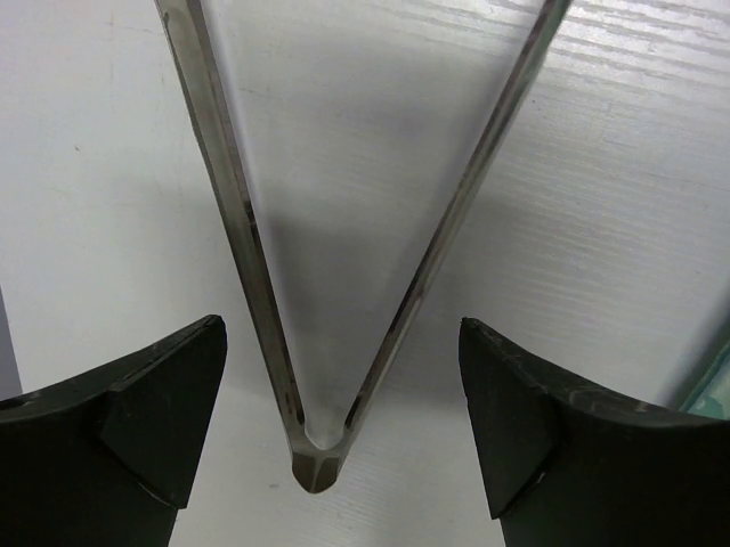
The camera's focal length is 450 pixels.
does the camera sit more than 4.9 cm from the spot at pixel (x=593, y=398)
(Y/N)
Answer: Y.
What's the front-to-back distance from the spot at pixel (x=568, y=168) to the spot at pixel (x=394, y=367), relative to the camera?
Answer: 4.8 cm.
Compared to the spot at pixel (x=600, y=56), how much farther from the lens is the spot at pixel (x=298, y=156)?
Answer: 3.2 cm.
